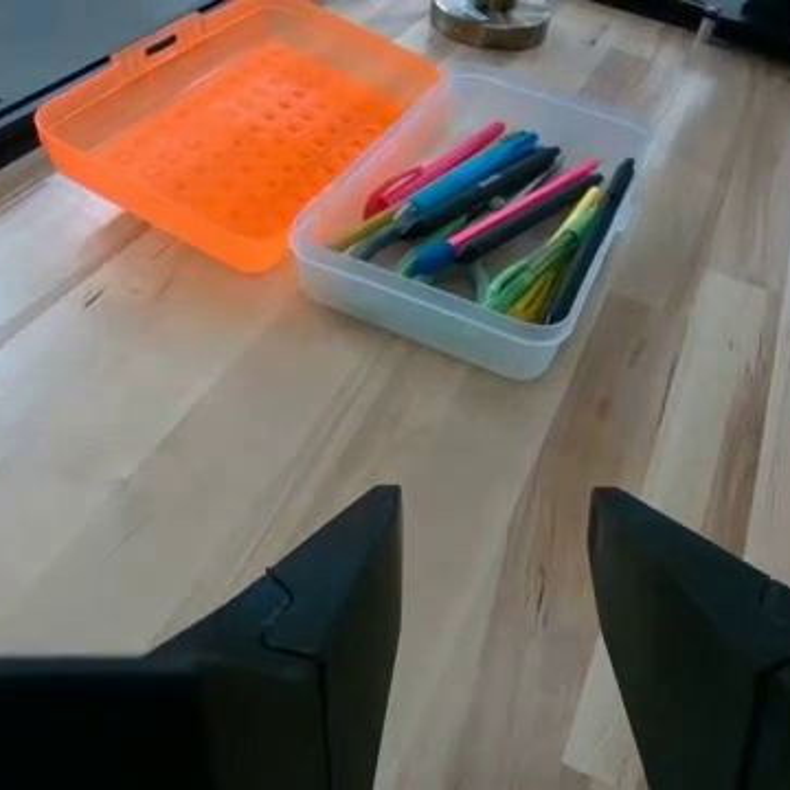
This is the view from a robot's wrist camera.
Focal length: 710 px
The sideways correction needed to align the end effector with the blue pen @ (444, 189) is 1 centimeter left.
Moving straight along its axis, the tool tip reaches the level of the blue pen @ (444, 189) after 29 centimeters.
